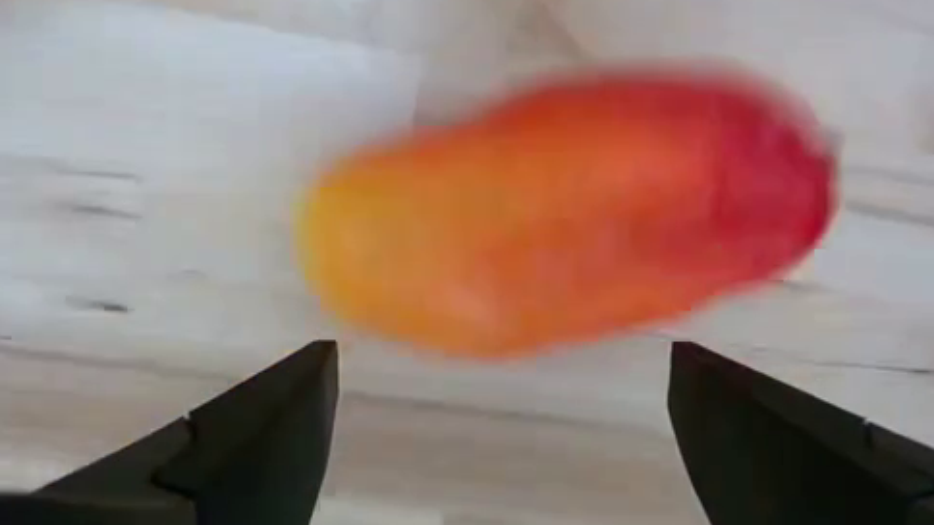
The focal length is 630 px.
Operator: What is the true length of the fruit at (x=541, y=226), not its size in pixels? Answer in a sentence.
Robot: It measures roughly 15.2 centimeters.
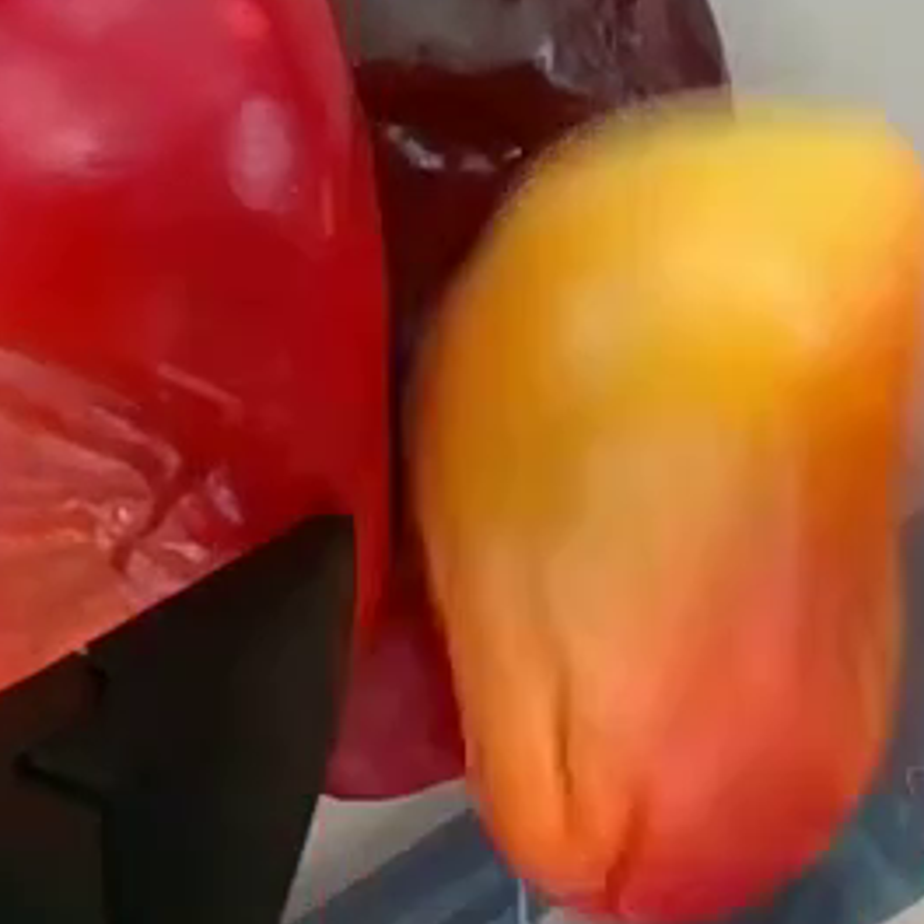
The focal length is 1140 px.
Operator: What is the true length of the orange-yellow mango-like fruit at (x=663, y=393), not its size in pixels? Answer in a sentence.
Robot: It measures roughly 9.0 centimeters.
